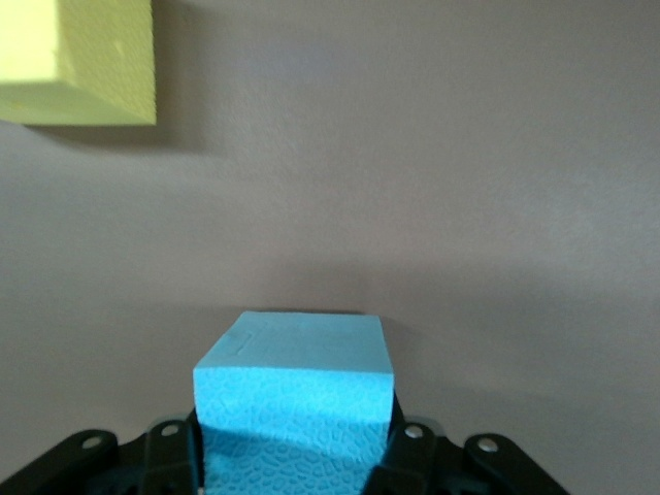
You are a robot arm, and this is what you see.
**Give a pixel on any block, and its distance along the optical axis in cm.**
(294, 361), 12.6 cm

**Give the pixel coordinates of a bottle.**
no bottle in this image

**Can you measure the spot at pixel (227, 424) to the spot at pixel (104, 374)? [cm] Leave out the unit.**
10.4

